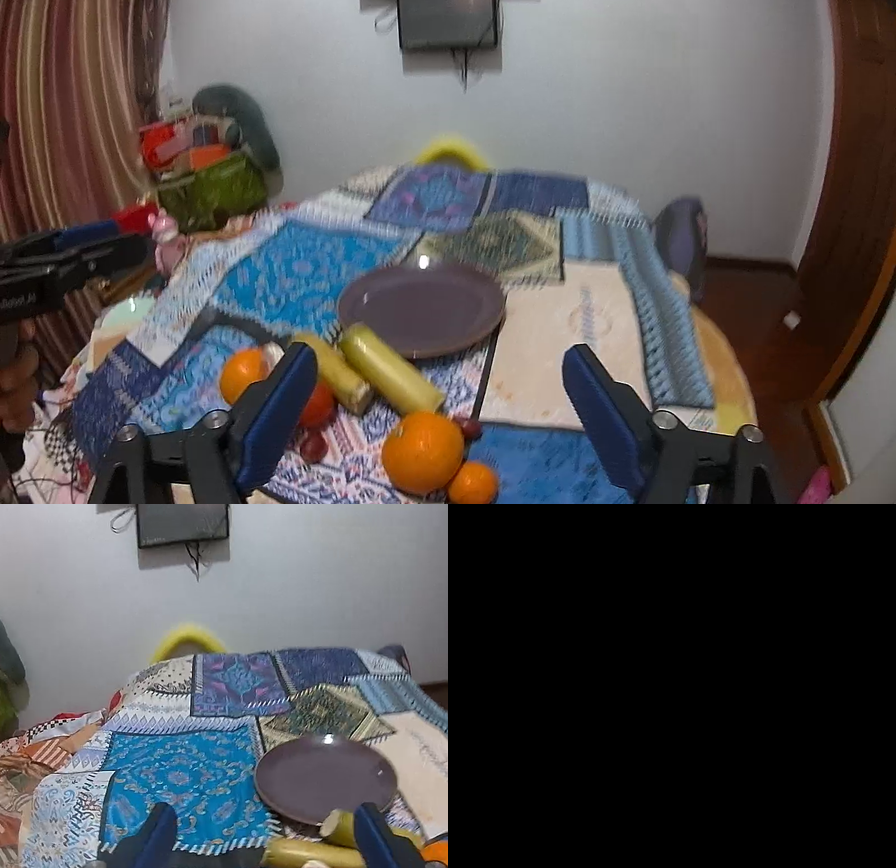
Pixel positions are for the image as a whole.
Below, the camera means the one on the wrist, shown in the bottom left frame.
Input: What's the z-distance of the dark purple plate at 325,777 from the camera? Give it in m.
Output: around 0.393 metres
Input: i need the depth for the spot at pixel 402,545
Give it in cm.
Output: around 137.2 centimetres
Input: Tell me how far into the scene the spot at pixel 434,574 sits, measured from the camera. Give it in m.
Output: around 1.454 metres
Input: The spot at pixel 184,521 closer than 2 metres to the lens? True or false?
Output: true
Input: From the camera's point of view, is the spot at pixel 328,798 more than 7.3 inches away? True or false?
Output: true
